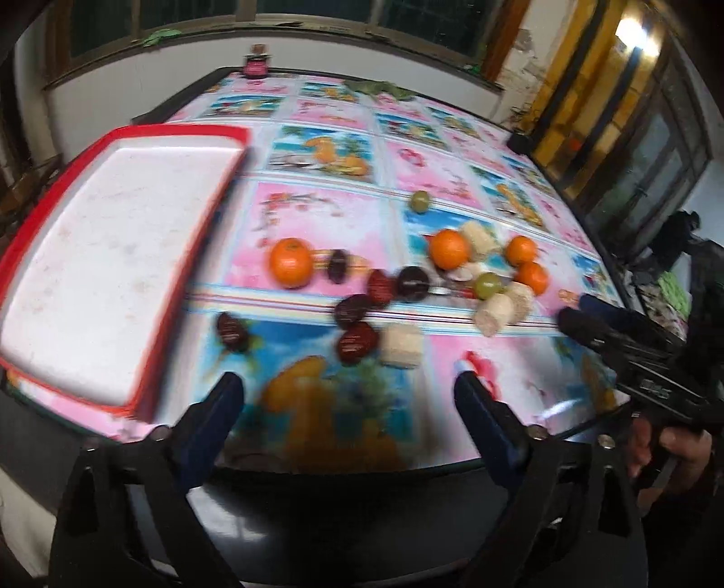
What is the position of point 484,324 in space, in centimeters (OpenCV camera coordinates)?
(10.6, 2.1, 19.8)

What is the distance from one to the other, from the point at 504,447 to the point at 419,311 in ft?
0.464

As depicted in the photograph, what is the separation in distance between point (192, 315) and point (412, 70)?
1.477 metres

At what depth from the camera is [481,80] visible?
40.15 inches

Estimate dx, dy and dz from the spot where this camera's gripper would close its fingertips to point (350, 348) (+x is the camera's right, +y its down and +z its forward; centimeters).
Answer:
(0.2, -0.5, 2.9)

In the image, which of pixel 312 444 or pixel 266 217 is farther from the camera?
pixel 266 217

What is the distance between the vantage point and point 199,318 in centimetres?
16.1

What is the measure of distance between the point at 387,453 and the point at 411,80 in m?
1.518

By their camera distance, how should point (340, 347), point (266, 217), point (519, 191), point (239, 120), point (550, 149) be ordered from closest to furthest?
point (340, 347) < point (266, 217) < point (239, 120) < point (519, 191) < point (550, 149)

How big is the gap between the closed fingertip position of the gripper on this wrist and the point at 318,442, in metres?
0.048

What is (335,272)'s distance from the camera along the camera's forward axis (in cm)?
18.5

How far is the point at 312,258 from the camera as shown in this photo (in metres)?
0.179

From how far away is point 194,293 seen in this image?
0.170m

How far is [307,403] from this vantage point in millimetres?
149

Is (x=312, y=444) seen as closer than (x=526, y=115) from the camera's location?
Yes

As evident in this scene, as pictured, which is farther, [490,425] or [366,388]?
[366,388]

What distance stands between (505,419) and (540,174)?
2.269ft

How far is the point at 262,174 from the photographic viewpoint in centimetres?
25.6

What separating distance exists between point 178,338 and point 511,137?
764 millimetres

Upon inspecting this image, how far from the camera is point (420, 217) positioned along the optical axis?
0.881 feet

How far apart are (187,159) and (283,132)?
137 mm

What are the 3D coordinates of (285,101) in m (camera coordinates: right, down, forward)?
(-0.110, -0.345, 0.395)

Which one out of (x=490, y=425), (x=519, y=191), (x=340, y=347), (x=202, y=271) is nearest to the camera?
(x=490, y=425)

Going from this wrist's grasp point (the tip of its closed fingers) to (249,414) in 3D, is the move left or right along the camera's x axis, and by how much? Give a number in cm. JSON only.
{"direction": "left", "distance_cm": 5.4}

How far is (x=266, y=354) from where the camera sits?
159 millimetres

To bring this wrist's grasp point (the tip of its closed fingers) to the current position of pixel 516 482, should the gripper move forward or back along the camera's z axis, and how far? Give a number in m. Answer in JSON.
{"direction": "back", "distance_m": 0.075}

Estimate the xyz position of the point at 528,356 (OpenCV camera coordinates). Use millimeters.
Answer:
(155, 51, 201)
